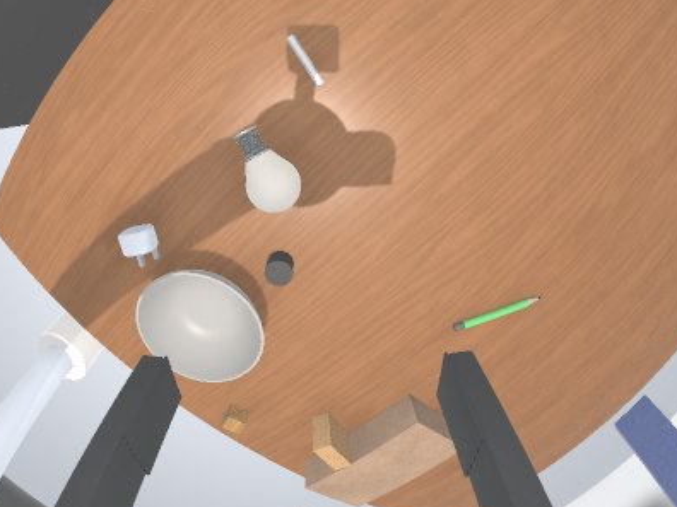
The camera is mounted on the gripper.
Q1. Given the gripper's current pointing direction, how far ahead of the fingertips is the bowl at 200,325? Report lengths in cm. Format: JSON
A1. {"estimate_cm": 25.3}

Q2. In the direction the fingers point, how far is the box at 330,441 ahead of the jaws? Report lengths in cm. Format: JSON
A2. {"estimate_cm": 20.7}

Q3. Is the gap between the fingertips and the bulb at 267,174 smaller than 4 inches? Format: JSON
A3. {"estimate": false}

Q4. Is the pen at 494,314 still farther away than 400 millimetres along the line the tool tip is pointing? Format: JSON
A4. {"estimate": false}

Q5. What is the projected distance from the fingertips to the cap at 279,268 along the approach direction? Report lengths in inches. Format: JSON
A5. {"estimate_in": 9.2}

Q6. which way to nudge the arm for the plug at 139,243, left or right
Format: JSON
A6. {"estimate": "left"}

